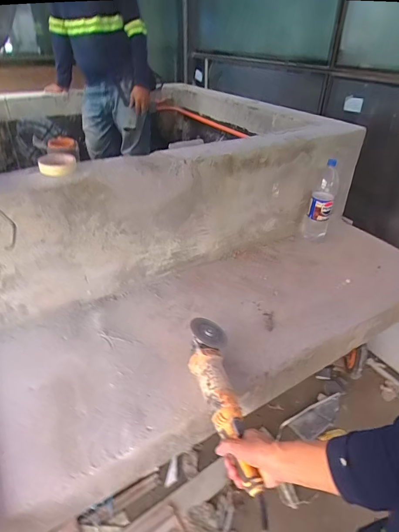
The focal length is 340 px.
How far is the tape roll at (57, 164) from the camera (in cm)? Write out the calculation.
Endpoints: (37, 164), (76, 164)
True span ≈ 9.9 cm
Span in the image = 76 - 37 = 39 px
Distance from the camera = focal length * true span / span in the image = 340 * 9.9 / 39 = 86.3 cm
